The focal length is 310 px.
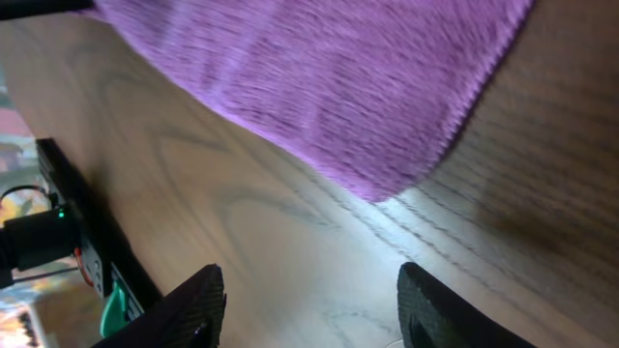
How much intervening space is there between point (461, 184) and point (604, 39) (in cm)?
5.2

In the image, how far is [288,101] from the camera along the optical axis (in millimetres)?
145

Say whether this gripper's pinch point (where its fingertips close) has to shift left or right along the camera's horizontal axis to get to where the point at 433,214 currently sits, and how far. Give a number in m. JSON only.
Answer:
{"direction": "right", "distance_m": 0.047}

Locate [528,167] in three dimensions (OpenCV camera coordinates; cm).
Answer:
(6.6, -0.1, 9.3)

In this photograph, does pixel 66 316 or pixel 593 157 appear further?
pixel 66 316

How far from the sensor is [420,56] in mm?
104

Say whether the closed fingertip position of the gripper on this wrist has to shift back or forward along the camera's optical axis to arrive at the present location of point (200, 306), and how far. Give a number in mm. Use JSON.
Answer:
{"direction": "back", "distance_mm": 19}

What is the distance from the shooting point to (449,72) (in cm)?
10.0

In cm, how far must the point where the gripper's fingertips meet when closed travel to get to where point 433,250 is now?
5.4

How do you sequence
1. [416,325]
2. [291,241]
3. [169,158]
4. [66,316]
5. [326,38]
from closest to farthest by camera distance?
[416,325]
[326,38]
[291,241]
[169,158]
[66,316]

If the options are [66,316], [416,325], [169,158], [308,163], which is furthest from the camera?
[66,316]

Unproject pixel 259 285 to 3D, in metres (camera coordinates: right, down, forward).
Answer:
(-0.030, 0.071, 0.198)

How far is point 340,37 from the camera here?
122 mm

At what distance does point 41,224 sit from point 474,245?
461 millimetres

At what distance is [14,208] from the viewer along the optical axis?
3.400ft

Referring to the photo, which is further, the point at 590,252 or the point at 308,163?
the point at 308,163

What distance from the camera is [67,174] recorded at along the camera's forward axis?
43.9 cm

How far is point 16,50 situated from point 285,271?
2.169 ft

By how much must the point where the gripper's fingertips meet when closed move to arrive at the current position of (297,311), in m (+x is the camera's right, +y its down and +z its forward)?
(-0.005, 0.045, 0.084)

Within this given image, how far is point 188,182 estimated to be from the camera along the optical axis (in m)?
0.232

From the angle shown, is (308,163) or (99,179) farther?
(99,179)

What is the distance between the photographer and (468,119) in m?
0.101

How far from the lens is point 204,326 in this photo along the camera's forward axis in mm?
80

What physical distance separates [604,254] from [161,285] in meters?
0.333

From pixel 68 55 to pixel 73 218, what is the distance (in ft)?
0.641

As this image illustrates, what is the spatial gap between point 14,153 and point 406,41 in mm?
1327

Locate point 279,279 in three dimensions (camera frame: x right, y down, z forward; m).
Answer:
(-0.016, 0.063, 0.184)
